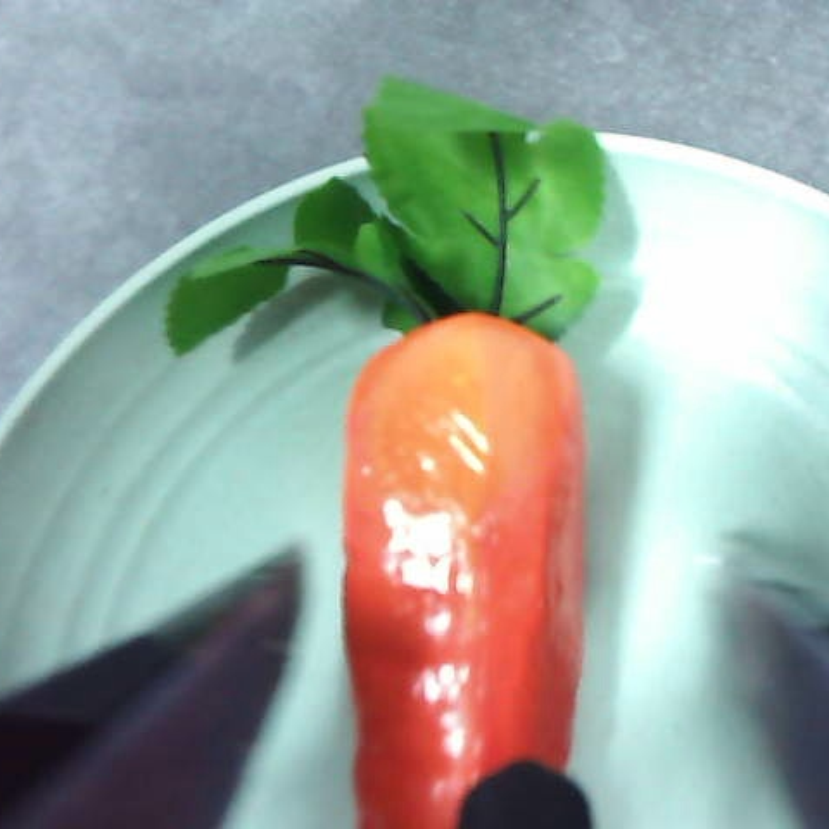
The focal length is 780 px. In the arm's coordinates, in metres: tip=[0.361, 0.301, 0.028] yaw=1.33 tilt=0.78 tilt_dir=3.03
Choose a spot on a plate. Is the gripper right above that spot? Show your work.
Plate: pixel (816, 413)
Going straight down, the gripper lands at: (512, 562)
Gap right in the picture: about 0.055 m
Gap up in the picture: about 0.028 m
Picture right, in the arm's axes = (cos(yaw), sin(yaw)) = (cos(1.33), sin(1.33)) = (0.238, 0.971)
Picture up, in the arm's axes = (-sin(yaw), cos(yaw)) = (-0.971, 0.238)
Move = gap right * picture right + gap up * picture up = 0.055 * (0.238, 0.971) + 0.028 * (-0.971, 0.238) = (-0.014, 0.060) m
Target = tip + move = (0.361, 0.301) + (-0.014, 0.060) = (0.347, 0.361) m
Distance to move = sqrt((-0.014)^2 + 0.060^2) = 0.062 m
Lined up (within 0.02 m)? 0.062 >= 0.02, so no
